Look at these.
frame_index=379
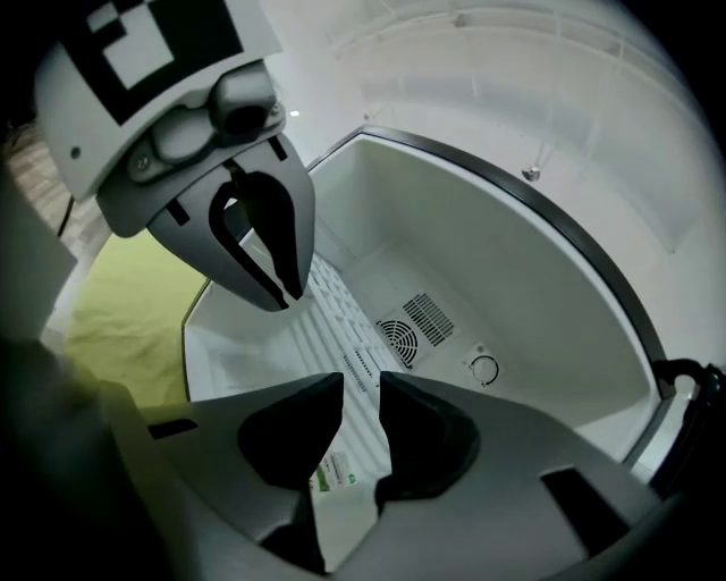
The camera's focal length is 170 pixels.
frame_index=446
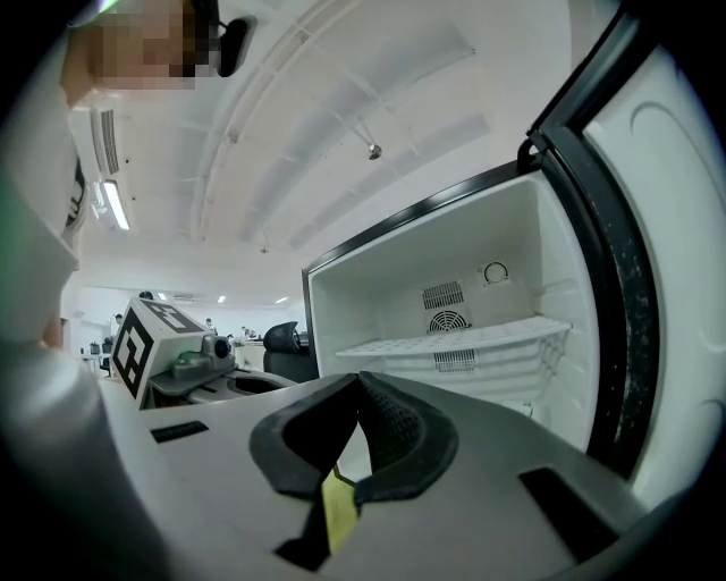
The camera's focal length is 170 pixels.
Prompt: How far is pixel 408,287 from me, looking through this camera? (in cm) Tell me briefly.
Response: Approximately 41.5 centimeters.

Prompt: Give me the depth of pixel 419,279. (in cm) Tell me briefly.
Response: Roughly 39.9 centimeters from the viewpoint.

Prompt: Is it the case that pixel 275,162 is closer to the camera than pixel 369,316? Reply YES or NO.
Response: NO

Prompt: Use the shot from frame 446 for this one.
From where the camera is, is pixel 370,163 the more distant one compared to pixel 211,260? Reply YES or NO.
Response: NO

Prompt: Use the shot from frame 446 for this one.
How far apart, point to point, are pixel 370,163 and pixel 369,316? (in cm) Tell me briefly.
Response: About 293.8 centimeters.

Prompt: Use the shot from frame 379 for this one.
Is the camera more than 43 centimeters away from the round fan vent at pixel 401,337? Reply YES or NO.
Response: NO

